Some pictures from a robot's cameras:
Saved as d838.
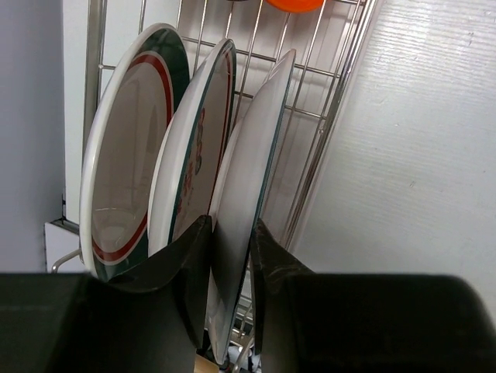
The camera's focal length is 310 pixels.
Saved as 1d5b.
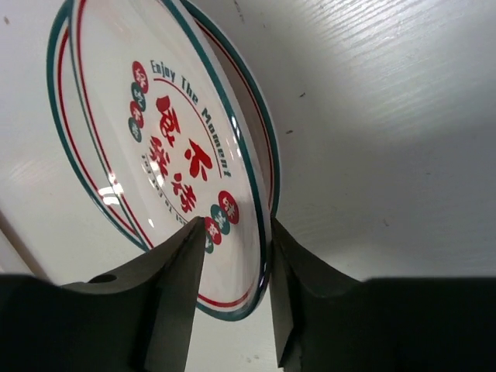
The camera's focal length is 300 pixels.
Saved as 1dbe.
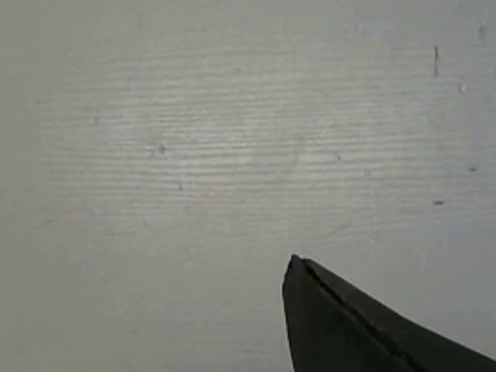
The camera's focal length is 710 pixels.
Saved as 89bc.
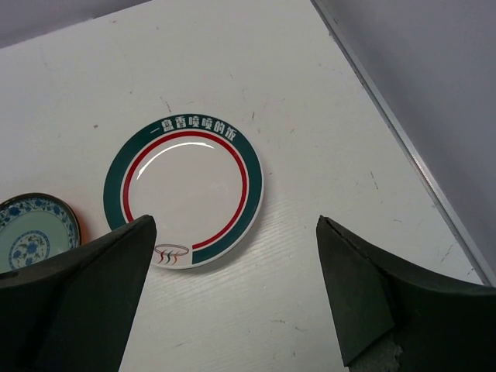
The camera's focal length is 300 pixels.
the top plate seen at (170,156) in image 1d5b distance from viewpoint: 18.8cm
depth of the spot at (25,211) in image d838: 47.1cm
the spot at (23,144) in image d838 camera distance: 42.9cm
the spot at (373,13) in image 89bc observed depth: 43.6cm
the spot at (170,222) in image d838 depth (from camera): 14.3cm
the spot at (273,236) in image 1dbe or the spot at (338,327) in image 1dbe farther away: The spot at (273,236) in image 1dbe
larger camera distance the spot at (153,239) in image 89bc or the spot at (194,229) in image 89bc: The spot at (194,229) in image 89bc
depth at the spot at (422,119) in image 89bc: 40.4cm
